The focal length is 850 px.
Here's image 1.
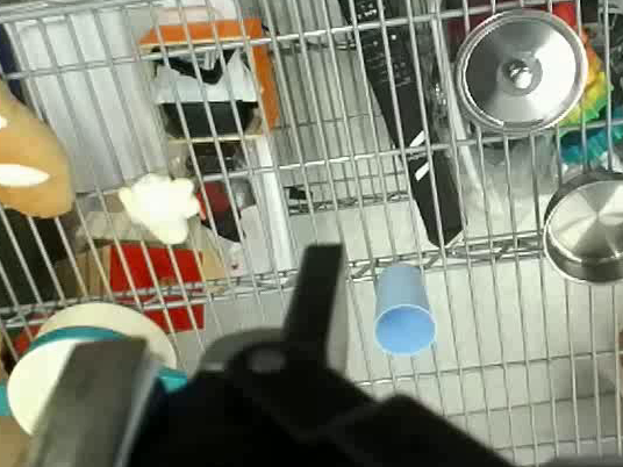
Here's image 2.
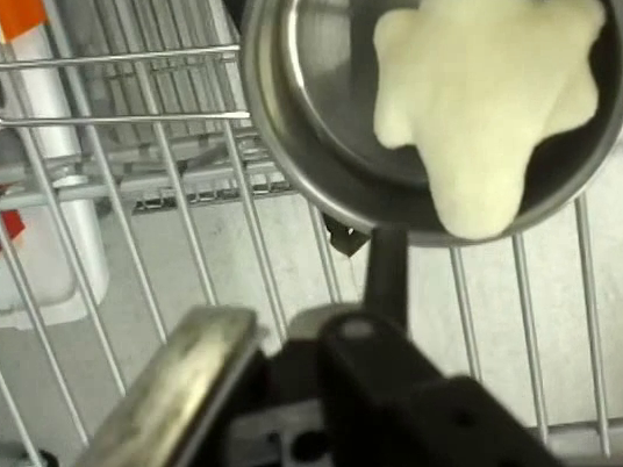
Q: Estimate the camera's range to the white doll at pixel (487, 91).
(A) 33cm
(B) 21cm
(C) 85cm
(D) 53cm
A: (B)
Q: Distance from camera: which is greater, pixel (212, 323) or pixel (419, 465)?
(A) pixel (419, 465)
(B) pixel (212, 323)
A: (B)
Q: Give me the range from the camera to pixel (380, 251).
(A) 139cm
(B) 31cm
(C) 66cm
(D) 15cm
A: (D)
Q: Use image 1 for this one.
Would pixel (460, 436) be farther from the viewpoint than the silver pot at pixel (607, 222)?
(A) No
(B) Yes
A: (A)
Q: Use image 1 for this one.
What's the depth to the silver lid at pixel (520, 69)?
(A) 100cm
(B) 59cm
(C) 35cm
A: (B)
